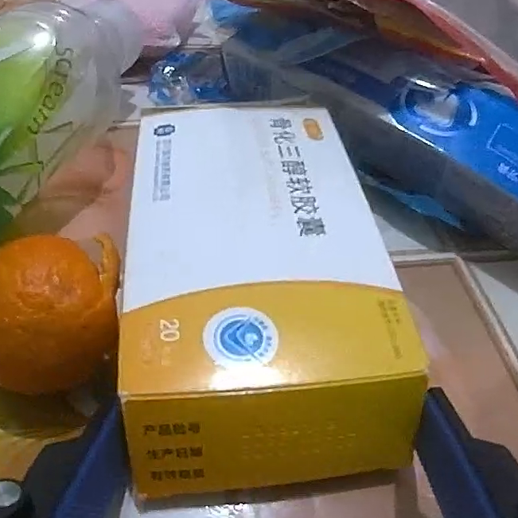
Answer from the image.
Which half of the frame is the worse place to drop a tool that must not touch the orange at (42, 315), right or left?
Answer: left
If you stood behind the camera looking the way it points, which hand would be on the side of the blue box at (492, 156): right or left?
Answer: right
